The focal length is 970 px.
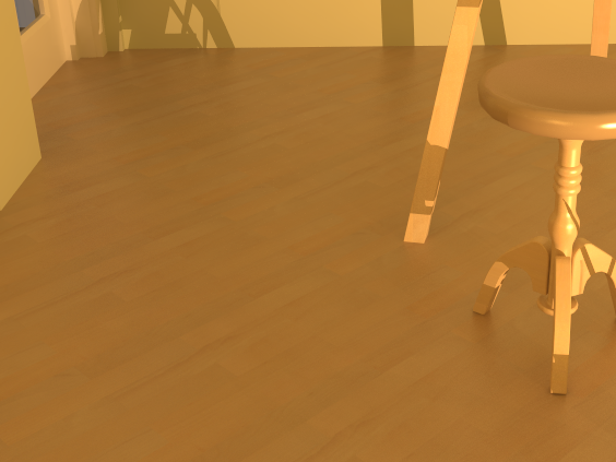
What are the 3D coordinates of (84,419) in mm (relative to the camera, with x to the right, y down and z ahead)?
(-401, 340, 1805)

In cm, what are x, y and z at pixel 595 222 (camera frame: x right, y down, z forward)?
(72, -2, 238)

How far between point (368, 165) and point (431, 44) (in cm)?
117

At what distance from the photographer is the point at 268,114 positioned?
3139 millimetres

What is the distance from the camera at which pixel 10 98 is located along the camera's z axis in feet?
8.70

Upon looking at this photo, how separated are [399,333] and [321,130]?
1141 millimetres

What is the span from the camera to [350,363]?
6.28ft

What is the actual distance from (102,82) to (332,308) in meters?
1.73

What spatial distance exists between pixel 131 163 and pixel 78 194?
0.23 m

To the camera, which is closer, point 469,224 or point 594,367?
point 594,367

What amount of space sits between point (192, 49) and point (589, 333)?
2.29 metres

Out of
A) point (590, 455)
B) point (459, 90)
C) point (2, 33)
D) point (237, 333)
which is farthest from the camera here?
point (2, 33)

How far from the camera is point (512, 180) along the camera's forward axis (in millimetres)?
2619

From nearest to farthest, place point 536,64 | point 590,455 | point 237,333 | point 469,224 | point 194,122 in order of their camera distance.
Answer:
1. point 590,455
2. point 536,64
3. point 237,333
4. point 469,224
5. point 194,122

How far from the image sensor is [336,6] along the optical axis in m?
3.69

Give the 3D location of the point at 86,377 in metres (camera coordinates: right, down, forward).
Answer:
(-0.42, 0.28, 1.92)

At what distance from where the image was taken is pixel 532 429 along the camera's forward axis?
171 cm

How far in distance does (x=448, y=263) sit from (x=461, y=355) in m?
0.37

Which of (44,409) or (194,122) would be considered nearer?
(44,409)

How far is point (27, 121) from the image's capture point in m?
2.78

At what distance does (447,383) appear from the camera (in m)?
1.84

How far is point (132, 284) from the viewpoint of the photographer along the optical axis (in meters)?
2.22
